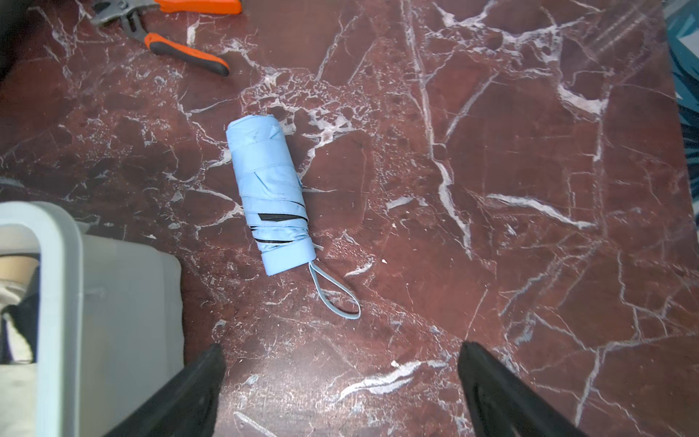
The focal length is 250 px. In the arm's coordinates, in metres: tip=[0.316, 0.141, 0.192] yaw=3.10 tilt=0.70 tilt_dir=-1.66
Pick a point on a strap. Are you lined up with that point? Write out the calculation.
Strap: pixel (353, 316)
Going straight down, the gripper lands at: (338, 305)
Offset right in the image ≈ 0.015 m
Offset up in the image ≈ -0.010 m
Image right, in the arm's axes = (cos(yaw), sin(yaw)) = (cos(3.10), sin(3.10)) = (-0.999, 0.042)
Image up, in the arm's axes = (-sin(yaw), cos(yaw)) = (-0.042, -0.999)
Move = offset right × image right + offset up × image up = 0.015 × (-0.999, 0.042) + (-0.010) × (-0.042, -0.999) = (-0.015, 0.011) m
Target = tip + move = (0.316, 0.141) + (-0.015, 0.011) = (0.301, 0.152) m
Distance to move = √((-0.015)² + 0.011²) = 0.019 m
Lined up (within 0.02 m)? 0.019 < 0.02, so yes
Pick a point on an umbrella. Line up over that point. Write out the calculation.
Umbrella: pixel (268, 179)
Going straight down, the gripper lands at: (338, 305)
Offset right in the image ≈ -0.074 m
Offset up in the image ≈ 0.117 m
Image right, in the arm's axes = (cos(yaw), sin(yaw)) = (cos(3.10), sin(3.10)) = (-0.999, 0.042)
Image up, in the arm's axes = (-sin(yaw), cos(yaw)) = (-0.042, -0.999)
Move = offset right × image right + offset up × image up = -0.074 × (-0.999, 0.042) + 0.117 × (-0.042, -0.999) = (0.069, -0.120) m
Target = tip + move = (0.316, 0.141) + (0.069, -0.120) = (0.385, 0.021) m
Distance to move = √(0.069² + (-0.120)²) = 0.138 m
Lined up before moving (within 0.02 m)? 0.138 ≥ 0.02, so no
